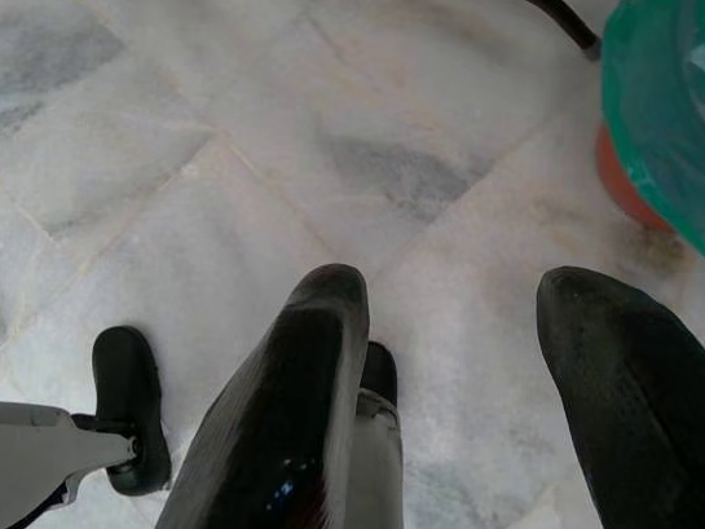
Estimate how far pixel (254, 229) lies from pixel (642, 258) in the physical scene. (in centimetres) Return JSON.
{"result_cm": 48.7}
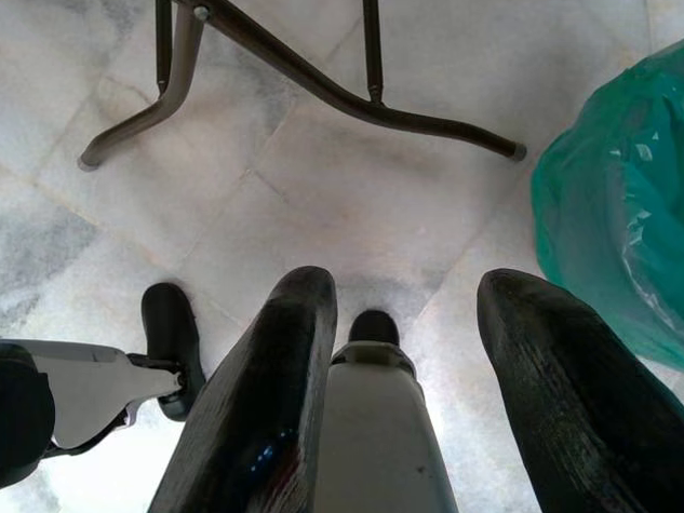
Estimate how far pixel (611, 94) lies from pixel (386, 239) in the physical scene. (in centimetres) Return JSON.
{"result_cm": 32.9}
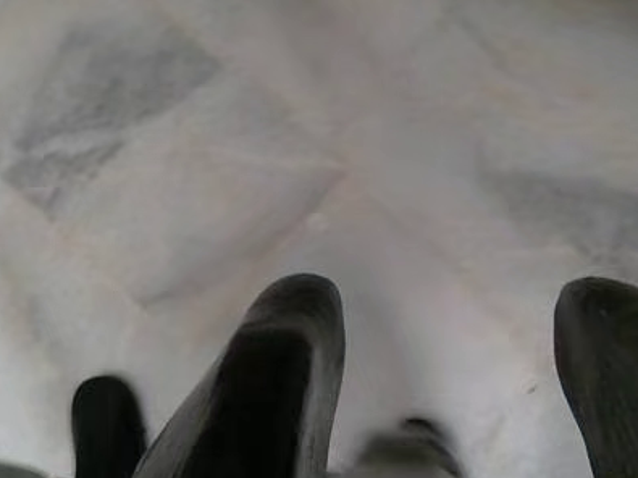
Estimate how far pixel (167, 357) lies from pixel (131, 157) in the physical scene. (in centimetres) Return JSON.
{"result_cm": 21.4}
